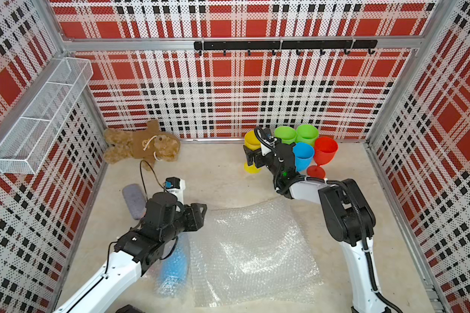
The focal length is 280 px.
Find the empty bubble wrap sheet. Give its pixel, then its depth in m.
(258, 253), 0.869 m
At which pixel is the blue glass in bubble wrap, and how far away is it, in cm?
(173, 271), 78.7 cm
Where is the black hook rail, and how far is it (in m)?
(298, 45), 0.900 m
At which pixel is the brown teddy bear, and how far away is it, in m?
(149, 145), 1.114 m
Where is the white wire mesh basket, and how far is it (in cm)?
(18, 149), 69.7 cm
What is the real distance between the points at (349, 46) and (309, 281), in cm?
75.7
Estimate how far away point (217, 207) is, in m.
1.02
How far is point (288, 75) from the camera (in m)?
1.04
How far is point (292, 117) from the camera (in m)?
1.22
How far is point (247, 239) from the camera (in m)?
0.91
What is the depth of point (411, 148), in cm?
101.0
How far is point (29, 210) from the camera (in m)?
0.78
